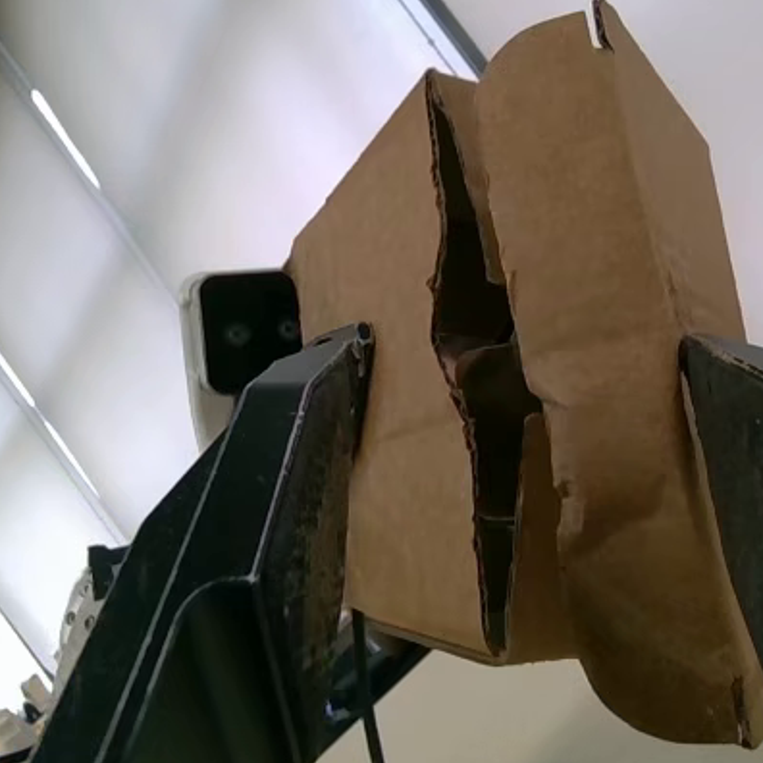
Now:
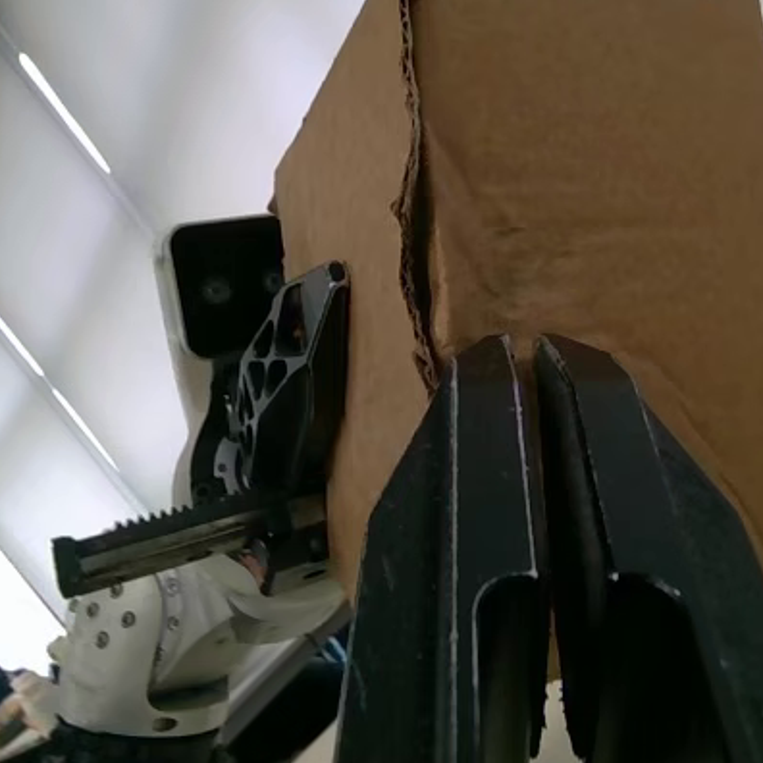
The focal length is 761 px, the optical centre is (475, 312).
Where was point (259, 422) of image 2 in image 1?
hidden
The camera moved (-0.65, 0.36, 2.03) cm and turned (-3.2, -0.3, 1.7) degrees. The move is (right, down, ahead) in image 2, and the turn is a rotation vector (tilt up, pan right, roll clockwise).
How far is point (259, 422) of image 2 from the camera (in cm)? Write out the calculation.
Match in image 1: hidden, so can't triangulate
Depth by eye ≈ 16.2 cm
